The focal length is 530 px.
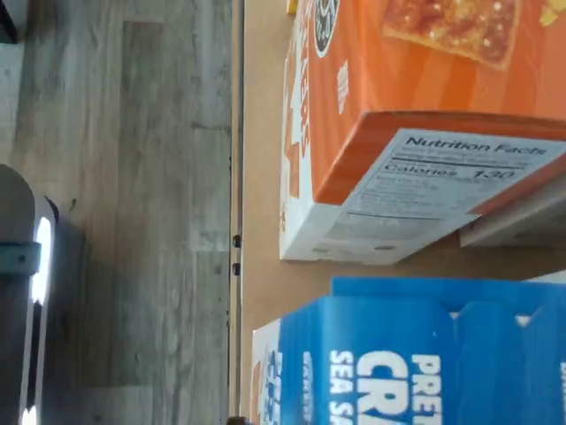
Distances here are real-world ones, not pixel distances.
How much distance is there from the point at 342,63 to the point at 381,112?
0.032m

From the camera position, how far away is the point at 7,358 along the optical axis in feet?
2.143

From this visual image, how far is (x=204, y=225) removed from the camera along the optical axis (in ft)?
3.468

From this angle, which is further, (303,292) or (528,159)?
(303,292)

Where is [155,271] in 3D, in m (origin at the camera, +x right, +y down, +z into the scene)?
(-0.259, 0.094, 1.022)

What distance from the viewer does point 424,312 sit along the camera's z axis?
4.53 inches

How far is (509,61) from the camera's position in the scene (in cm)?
13.6

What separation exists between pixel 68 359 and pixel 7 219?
373 mm

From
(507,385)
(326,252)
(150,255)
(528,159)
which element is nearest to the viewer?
(507,385)

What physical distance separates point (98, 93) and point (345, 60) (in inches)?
41.34

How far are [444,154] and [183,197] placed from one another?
94.8 centimetres

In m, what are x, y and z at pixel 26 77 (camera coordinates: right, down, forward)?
(-0.533, -0.292, 1.085)

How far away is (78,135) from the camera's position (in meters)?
1.067

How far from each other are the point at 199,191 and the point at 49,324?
14.47 inches

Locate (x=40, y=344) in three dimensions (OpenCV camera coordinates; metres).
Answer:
(-0.337, 0.165, 0.723)

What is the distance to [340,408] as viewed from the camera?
110 mm

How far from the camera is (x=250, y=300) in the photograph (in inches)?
12.77

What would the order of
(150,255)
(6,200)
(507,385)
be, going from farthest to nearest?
(150,255) → (6,200) → (507,385)

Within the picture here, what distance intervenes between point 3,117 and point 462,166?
43.47 inches

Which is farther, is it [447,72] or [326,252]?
[326,252]

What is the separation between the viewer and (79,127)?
1071mm

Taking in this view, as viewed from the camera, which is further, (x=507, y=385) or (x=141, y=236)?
(x=141, y=236)

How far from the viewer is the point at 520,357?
116 mm
